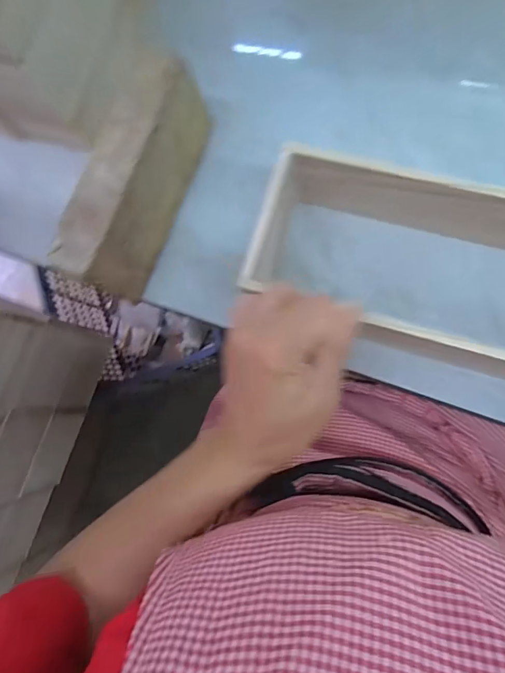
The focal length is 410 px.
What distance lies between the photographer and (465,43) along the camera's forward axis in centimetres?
41.6

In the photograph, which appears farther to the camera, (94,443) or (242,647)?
(94,443)

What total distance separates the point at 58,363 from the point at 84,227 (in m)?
0.284

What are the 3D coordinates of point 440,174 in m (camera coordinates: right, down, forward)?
(0.187, -0.161, 0.411)

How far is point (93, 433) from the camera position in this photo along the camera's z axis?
1131 mm

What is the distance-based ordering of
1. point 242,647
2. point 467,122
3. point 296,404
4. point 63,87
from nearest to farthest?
point 242,647 < point 296,404 < point 63,87 < point 467,122

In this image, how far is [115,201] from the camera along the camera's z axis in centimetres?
33.5

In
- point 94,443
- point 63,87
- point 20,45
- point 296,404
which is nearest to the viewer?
point 296,404

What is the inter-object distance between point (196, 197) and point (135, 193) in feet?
0.300

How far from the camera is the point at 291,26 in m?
0.438

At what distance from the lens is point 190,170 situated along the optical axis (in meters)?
0.425

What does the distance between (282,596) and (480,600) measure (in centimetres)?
8.6

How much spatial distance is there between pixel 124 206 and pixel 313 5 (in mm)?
308

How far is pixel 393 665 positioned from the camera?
163mm

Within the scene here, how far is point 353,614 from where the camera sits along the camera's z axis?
0.568 ft

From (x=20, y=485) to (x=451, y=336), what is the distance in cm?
57.8

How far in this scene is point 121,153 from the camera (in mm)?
342

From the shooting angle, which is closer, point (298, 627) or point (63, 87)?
point (298, 627)

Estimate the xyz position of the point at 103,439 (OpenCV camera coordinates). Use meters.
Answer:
(-0.413, 0.285, 1.148)

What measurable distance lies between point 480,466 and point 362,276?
234 mm

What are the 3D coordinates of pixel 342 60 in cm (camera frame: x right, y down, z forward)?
(9.4, -28.6, 43.0)

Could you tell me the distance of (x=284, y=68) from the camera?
17.28 inches
